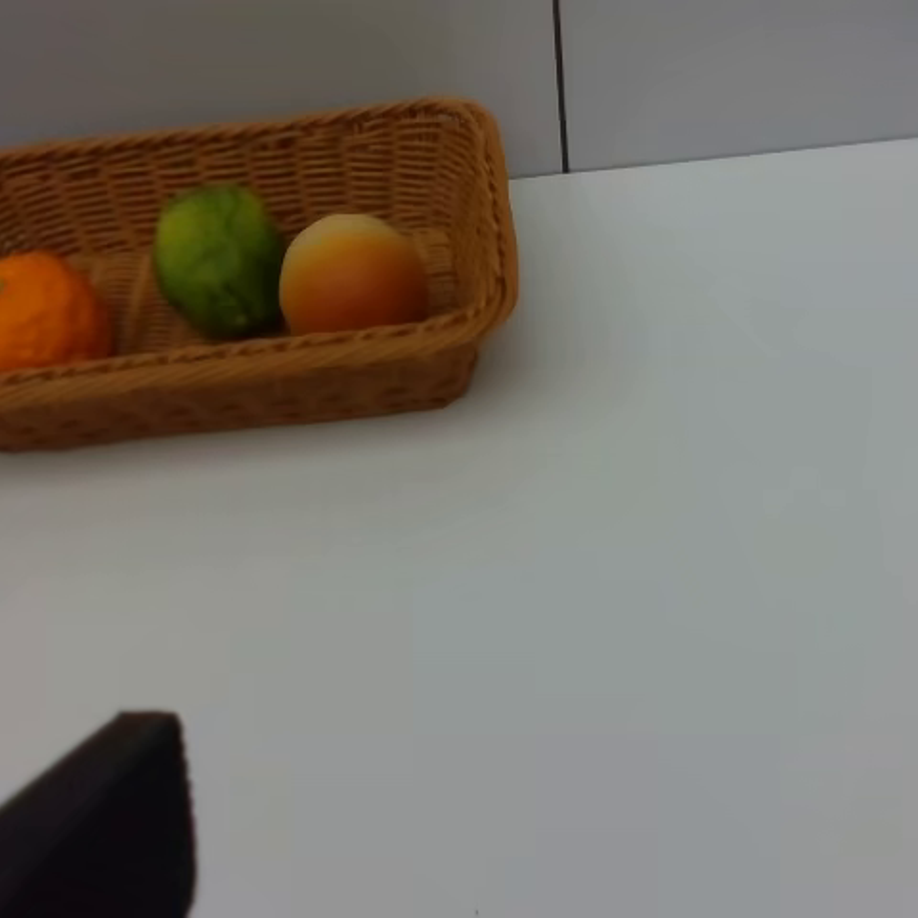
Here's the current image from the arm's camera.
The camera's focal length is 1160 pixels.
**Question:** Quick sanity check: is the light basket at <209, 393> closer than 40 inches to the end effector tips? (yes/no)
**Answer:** Yes

